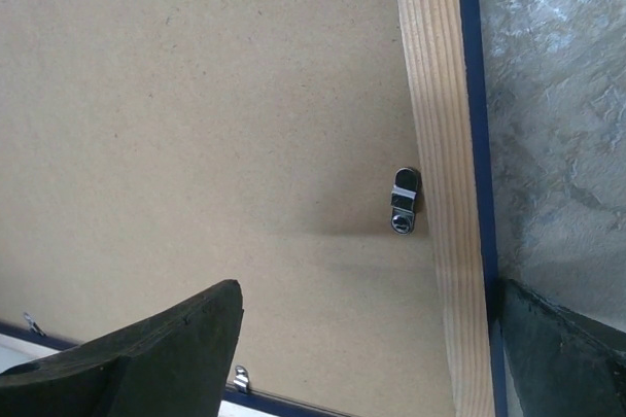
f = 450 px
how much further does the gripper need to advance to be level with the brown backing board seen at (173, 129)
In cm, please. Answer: 6.8 centimeters
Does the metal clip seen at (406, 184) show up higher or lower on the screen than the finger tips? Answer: higher
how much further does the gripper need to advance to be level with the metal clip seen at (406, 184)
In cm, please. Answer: 2.3 centimeters
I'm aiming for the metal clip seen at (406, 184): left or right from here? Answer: right
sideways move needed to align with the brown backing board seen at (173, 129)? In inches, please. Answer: left 3.2 inches
